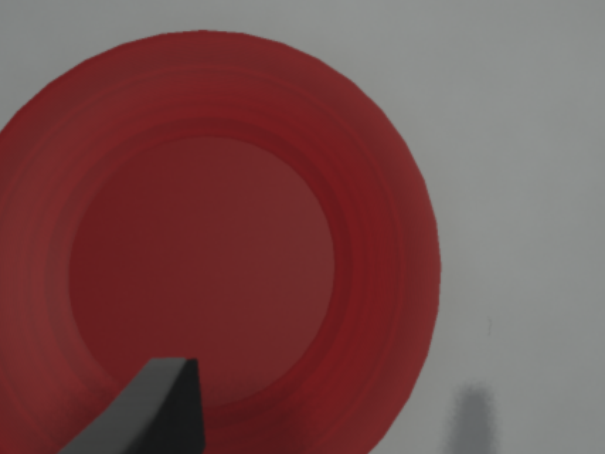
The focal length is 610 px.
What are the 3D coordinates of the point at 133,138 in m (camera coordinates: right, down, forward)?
(-0.062, -0.033, 0.233)

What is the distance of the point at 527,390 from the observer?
0.214m

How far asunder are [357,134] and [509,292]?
0.259ft

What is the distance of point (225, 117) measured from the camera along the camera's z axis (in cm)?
22.9

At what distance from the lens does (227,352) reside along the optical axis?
224 millimetres

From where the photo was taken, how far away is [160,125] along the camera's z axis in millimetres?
232

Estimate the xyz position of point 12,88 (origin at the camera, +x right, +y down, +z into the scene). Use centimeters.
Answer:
(-11.2, -5.4, 24.8)

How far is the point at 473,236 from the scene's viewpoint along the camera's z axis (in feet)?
0.724

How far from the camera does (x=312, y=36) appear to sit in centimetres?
23.5

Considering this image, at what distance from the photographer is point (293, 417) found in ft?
0.700

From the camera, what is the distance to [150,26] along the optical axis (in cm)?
24.4

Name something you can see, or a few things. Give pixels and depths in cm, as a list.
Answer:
- plate (203, 257): 22.8 cm
